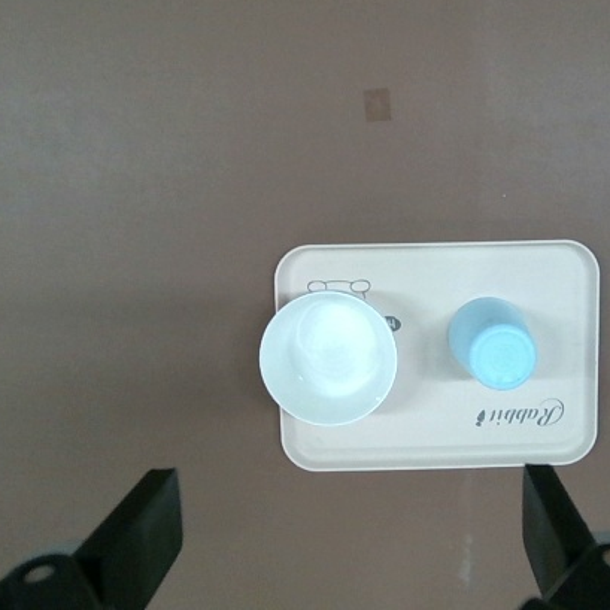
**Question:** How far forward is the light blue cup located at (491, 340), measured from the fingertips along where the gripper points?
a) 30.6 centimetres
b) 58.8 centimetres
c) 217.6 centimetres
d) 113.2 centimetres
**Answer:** a) 30.6 centimetres

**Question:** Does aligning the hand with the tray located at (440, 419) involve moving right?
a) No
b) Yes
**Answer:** b) Yes

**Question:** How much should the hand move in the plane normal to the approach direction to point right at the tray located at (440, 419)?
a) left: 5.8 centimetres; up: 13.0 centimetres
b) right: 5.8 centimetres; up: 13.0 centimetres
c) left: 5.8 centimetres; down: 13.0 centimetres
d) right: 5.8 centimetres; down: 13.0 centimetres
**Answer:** d) right: 5.8 centimetres; down: 13.0 centimetres

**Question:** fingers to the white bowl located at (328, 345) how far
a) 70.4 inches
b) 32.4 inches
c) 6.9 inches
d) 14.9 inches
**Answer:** d) 14.9 inches

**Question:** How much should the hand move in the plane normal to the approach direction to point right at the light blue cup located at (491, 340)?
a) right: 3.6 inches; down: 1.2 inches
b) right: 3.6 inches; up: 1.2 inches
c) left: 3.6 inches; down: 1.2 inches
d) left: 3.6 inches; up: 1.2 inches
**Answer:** a) right: 3.6 inches; down: 1.2 inches

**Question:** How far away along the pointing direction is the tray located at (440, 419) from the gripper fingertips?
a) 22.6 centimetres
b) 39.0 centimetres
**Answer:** b) 39.0 centimetres

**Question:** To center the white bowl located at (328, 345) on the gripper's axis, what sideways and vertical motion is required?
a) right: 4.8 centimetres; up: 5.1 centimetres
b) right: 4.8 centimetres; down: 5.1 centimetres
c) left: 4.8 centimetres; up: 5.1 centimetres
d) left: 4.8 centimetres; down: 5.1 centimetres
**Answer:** d) left: 4.8 centimetres; down: 5.1 centimetres

